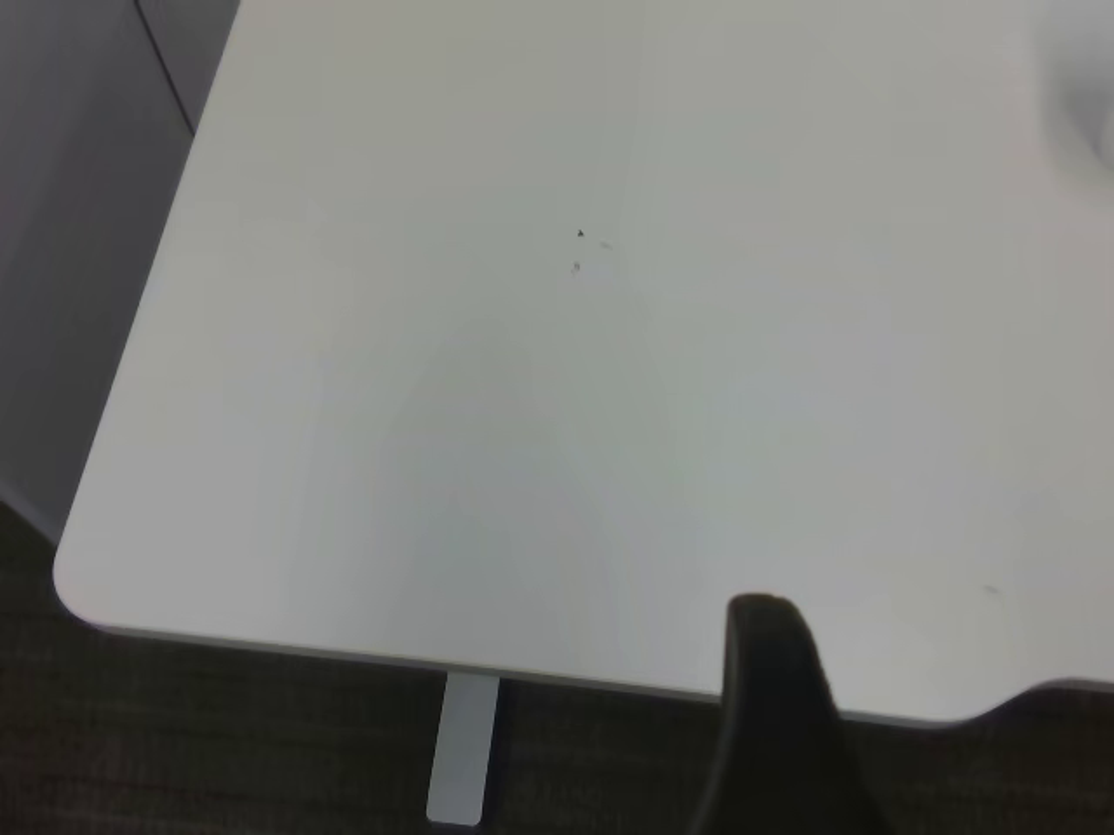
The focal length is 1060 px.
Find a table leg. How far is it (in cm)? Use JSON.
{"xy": [458, 778], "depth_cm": 134.3}
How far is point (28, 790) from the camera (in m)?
1.376
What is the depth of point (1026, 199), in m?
0.585
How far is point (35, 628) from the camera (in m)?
1.473
